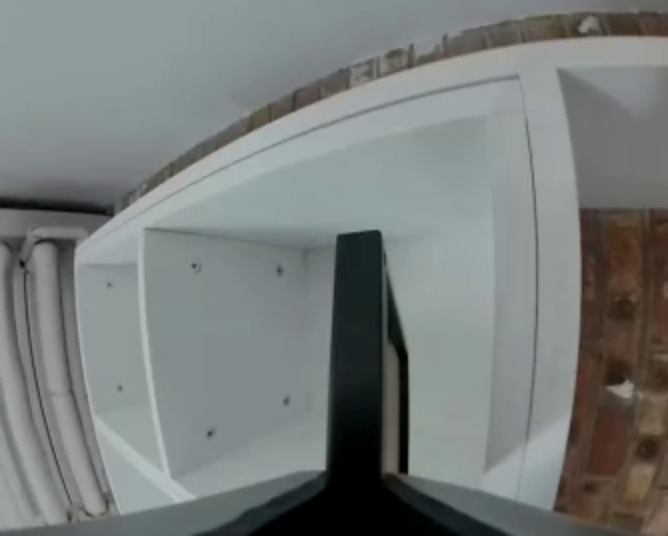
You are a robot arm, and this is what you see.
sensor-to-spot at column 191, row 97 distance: 23.3 in
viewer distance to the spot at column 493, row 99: 4.4 in
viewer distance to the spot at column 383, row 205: 9.9 in
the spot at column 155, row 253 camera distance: 11.2 in
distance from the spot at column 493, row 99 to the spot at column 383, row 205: 5.6 in
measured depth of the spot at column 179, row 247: 12.1 in
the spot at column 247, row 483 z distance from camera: 10.1 in
